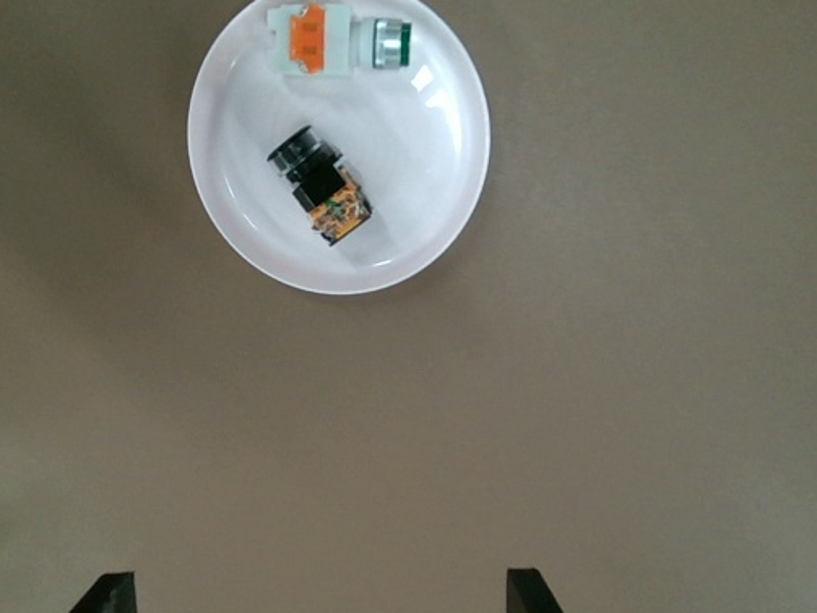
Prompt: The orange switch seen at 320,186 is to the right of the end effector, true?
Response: no

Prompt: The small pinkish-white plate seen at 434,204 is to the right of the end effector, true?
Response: yes

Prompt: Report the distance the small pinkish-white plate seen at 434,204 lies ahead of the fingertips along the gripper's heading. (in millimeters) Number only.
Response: 246

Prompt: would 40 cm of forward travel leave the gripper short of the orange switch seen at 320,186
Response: no

